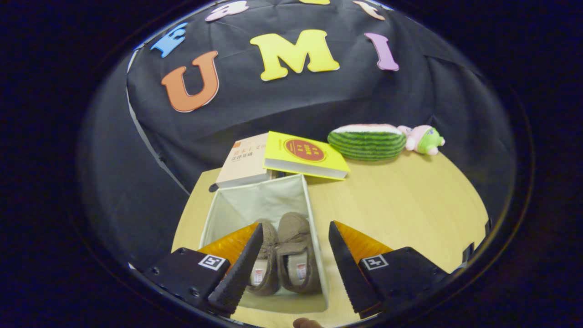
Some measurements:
does the camera sit more than 27 centimetres from pixel (365, 81)
Yes.
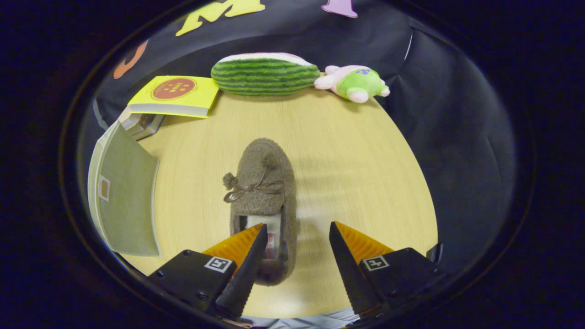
does the camera sit more than 9.5 centimetres from pixel (261, 185)
Yes.
